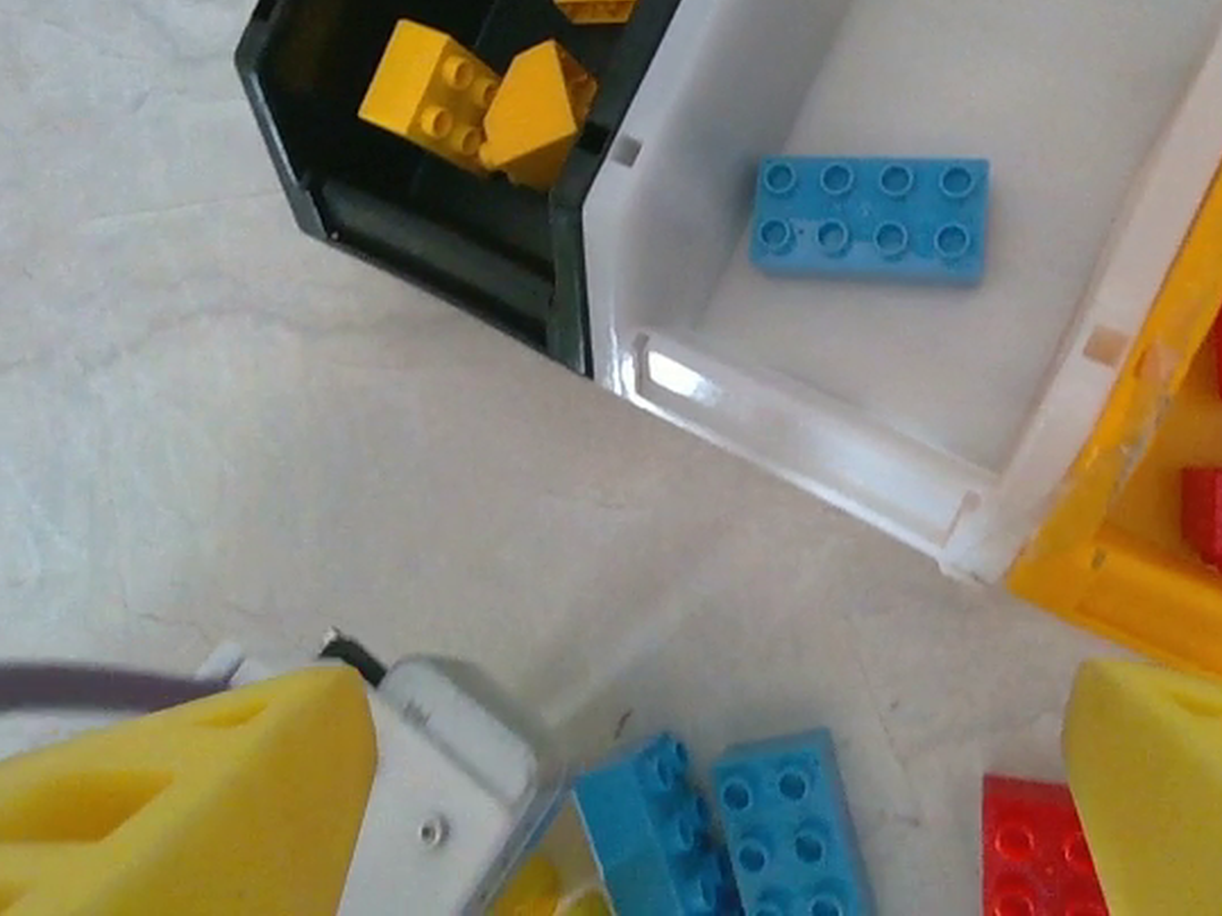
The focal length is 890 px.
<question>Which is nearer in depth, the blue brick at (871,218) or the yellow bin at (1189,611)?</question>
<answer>Closer: the yellow bin</answer>
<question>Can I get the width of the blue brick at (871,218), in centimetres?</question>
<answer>I'd put it at 3 cm.</answer>
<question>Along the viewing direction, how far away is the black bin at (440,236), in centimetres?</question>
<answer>Its depth is about 26 cm.</answer>
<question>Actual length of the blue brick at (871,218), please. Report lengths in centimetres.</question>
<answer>Approximately 6 cm.</answer>
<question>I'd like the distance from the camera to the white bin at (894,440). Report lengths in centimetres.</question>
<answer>Around 22 cm.</answer>
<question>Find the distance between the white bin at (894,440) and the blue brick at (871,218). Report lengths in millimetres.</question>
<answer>63 mm</answer>
